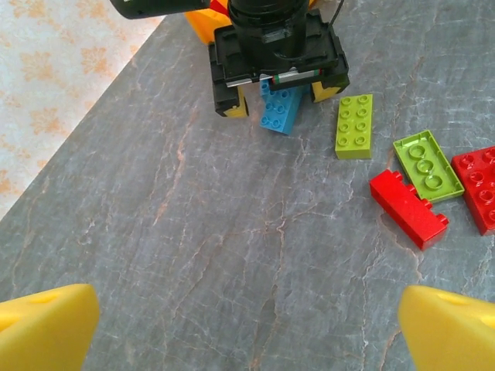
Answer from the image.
The lime green brick seen at 354,124 should sit in the middle of the final image. Trimming is not allowed, only adding canvas: which side, left or right? right
To find the red lego seen at 425,227 in a copy of this photo rotated 180 degrees, should you look on the right or left? left
Does the red lego seen at 425,227 fall inside the right half of the frame? yes
Which has less clearance from the photo's top edge, the lime green brick seen at 354,124 or the red lego seen at 425,227? the lime green brick
